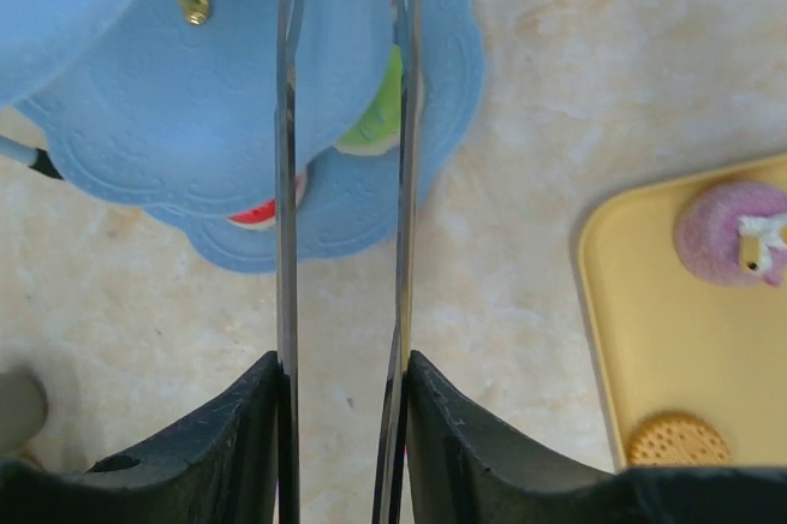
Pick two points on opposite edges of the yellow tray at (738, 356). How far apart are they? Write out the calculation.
Real span ≈ 14.5 cm
Edges: (722, 169), (723, 436)
Span in pixels = √((723 − 722)² + (436 − 169)²) = 267 px
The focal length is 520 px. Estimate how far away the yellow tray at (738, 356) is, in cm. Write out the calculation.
Depth = focal length × real span ÷ span in pixels = 520 × 14.5 ÷ 267 = 28.2 cm
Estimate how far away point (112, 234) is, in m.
0.398
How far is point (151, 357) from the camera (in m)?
0.393
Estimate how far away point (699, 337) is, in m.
0.284
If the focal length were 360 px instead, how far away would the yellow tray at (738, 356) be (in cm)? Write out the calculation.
Depth = focal length × real span ÷ span in pixels = 360 × 14.5 ÷ 267 = 19.6 cm
